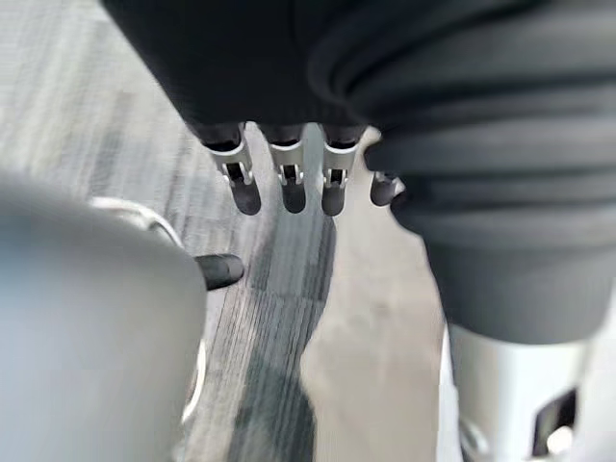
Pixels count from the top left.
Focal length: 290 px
Input: How much deeper does the surface at (x=52, y=212) sit in the image than the surface at (x=507, y=370), in inches? No need to be exact.
Output: 2 inches
Input: Depth estimate for the surface at (x=470, y=320), please. Answer in inches. No need to be exact.
Output: 3 inches
Input: whats closer to the camera the surface at (x=471, y=250) or the surface at (x=166, y=278)
Output: the surface at (x=471, y=250)
Input: Which is closer to the camera if you compare the surface at (x=283, y=319) and the surface at (x=38, y=384)?
Output: the surface at (x=38, y=384)
